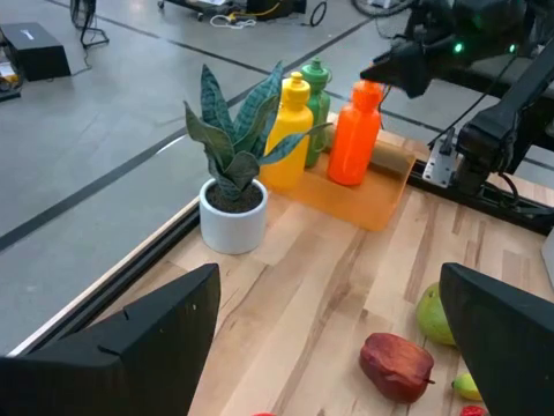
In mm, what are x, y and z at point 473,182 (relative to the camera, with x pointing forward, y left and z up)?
(668, -364, 48)

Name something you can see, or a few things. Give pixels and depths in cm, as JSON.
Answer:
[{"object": "red fruit", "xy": [396, 361], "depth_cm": 38.0}]

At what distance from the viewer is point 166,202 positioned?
1.873m

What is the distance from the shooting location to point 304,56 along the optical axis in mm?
3661

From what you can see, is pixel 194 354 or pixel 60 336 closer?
pixel 194 354

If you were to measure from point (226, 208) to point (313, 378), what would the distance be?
9.49 inches

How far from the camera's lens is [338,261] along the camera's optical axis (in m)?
0.551

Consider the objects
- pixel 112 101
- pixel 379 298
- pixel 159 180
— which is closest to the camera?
pixel 379 298

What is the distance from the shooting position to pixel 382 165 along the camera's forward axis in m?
0.739

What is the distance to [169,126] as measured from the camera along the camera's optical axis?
2422 millimetres

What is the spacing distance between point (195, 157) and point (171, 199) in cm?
38.8

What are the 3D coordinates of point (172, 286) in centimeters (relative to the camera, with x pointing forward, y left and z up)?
(8.9, 2.4, -1.8)

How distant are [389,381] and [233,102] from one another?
8.587ft

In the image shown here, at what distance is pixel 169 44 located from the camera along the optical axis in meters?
3.492

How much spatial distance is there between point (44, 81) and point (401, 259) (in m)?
2.957

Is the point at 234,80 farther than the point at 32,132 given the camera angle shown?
Yes

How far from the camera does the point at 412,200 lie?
68.5 centimetres

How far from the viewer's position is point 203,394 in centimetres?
39.1
